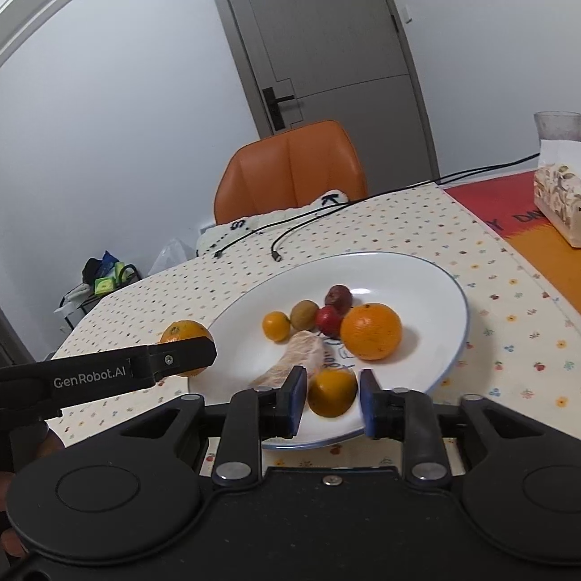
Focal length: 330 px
> The small orange fruit located at (371, 331): how wide, in cm? Digits only.
4.2
> how far is it the small brown round fruit located at (334, 388) to the small orange fruit located at (371, 331)
(Unit: cm) Digits only.
9.7
> Depth of the white plate from the viewer, in cm? Digits only.
24.5
